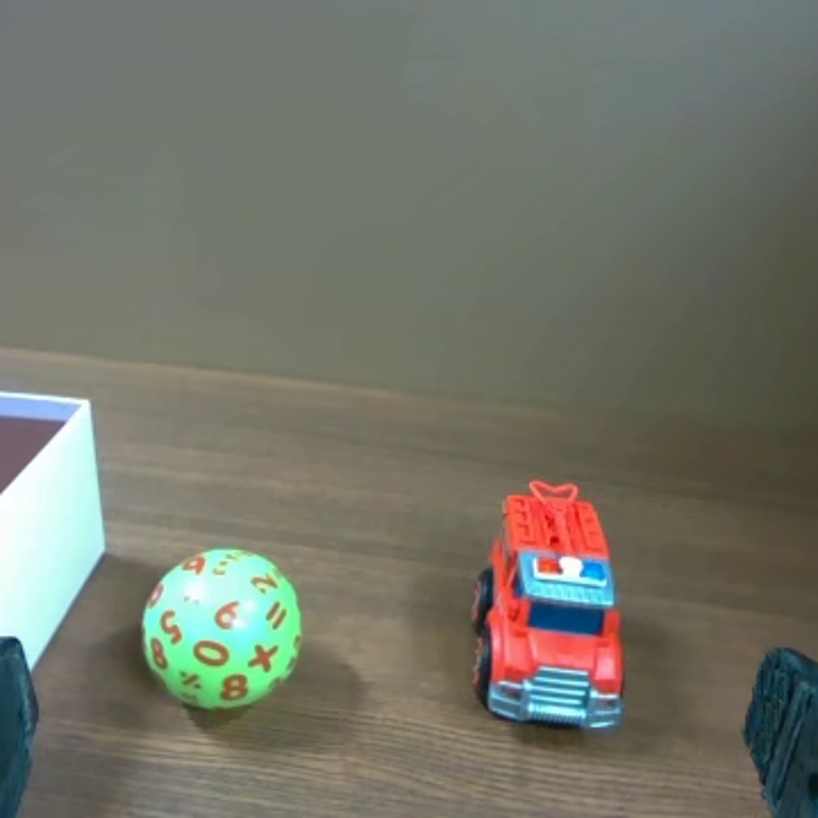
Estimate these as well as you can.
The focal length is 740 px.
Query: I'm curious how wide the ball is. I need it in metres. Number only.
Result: 0.062
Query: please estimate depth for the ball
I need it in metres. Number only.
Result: 0.283
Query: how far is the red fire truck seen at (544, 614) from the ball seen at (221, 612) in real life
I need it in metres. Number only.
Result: 0.129
